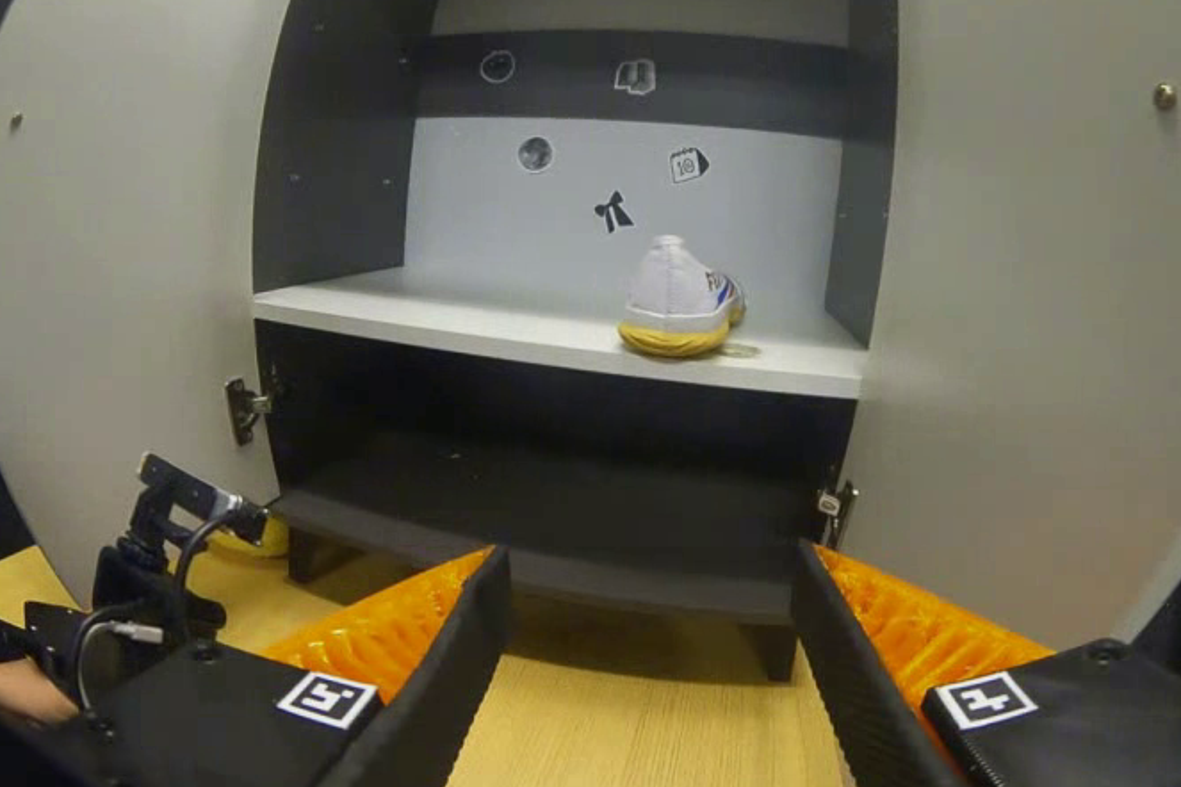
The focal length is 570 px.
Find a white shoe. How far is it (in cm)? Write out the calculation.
Position in the image: (681, 307)
Edges: (632, 279), (727, 335)
Span in the image = √((727 − 632)² + (335 − 279)²) = 110 px
Actual span ≈ 6.9 cm
Distance = focal length × actual span ÷ span in the image = 570 × 6.9 ÷ 110 = 35.8 cm
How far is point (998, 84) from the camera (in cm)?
19.4
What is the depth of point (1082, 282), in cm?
14.5
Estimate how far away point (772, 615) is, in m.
0.340
